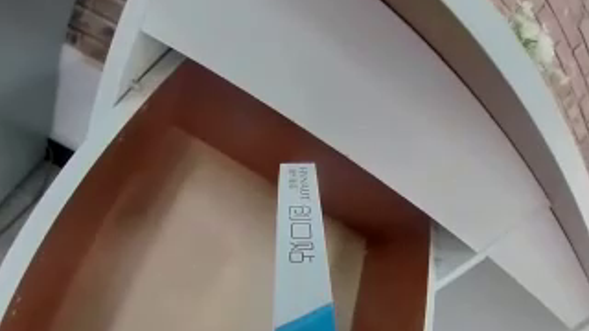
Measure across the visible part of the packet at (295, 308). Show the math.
True size ≈ 2.2 cm
Edges: (275, 308), (334, 308)
Apparent size = 334 - 275 = 59 px
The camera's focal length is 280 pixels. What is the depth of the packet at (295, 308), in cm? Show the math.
Depth = focal length · true size / apparent size = 280 · 2.2 / 59 = 10.4 cm
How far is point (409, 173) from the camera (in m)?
0.166
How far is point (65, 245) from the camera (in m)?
0.137
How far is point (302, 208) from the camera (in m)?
0.131
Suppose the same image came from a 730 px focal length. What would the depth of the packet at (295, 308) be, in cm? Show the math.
Depth = focal length · true size / apparent size = 730 · 2.2 / 59 = 27.2 cm
